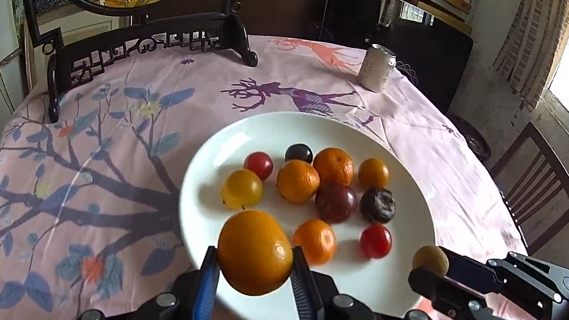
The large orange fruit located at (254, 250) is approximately 3 centimeters in width.
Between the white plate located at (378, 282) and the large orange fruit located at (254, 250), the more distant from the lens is the white plate.
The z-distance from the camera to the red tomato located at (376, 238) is 21 centimeters.
